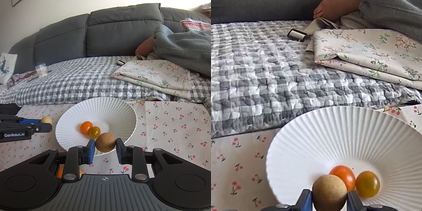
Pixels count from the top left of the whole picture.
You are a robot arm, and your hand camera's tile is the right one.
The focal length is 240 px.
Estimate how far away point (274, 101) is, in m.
0.365
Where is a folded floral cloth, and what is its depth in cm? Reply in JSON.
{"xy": [381, 58], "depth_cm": 47.8}
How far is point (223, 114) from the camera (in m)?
0.335
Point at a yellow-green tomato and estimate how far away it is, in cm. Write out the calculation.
Position in the image: (368, 184)
Endpoints: (364, 171), (371, 197)
Size in the image = sqrt((371 - 364)^2 + (197 - 171)^2) = 27 px
True size: about 3.2 cm
Distance = focal length * true size / size in the image = 240 * 3.2 / 27 = 28.4 cm
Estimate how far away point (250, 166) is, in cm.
30.5
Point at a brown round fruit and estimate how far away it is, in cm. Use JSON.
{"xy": [329, 195], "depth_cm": 14.2}
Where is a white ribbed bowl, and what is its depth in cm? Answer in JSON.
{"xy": [397, 141], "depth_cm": 33.0}
